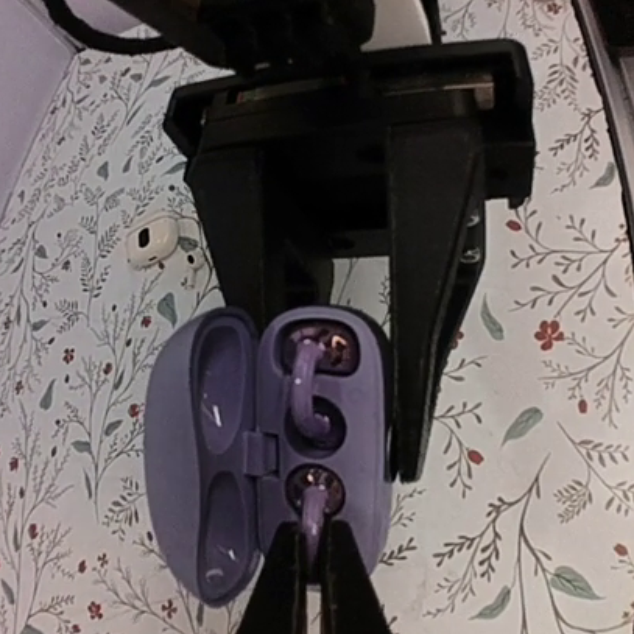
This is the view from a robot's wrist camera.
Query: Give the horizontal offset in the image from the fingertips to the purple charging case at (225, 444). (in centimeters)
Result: left by 1.8 centimeters
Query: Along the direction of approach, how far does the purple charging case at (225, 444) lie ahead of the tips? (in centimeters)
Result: 1.6 centimeters
